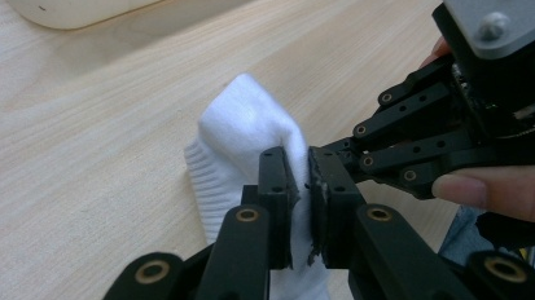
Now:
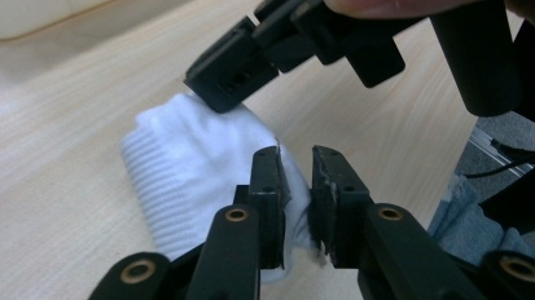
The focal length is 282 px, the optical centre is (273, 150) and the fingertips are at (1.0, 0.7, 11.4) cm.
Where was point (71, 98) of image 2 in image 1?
[129, 95]
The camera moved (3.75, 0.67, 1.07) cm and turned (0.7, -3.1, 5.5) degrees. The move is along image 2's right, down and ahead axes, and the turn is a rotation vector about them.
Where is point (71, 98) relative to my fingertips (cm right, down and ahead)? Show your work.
Same point in image 1: (129, 95)
Lens distortion: small
With the camera's turn undone = (129, 95) rotated by (-0.7, 3.1, -5.5) degrees = (144, 113)
Parallax in x = 144 - 71 = 73 px
Pixels from centre = 144 - 273 = -129 px
Depth = (focal length * move right - pixels from centre * move ahead) / parallax = (282 * 3.75 - (-129) * 1.07) / 73 = (1057.5 - (-138.03)) / 73 = 1195.53 / 73 = 16.4 cm
Right of the camera ~ -11.9 cm
Down from the camera ~ -3.0 cm
From the fingertips = (right, down, depth) - fingertips = (-11.9, -3.0, 16.4) - (1.0, 0.7, 11.4) = (-12.9, -3.7, 5.0) cm
Would closing now pinch that exact spot? no
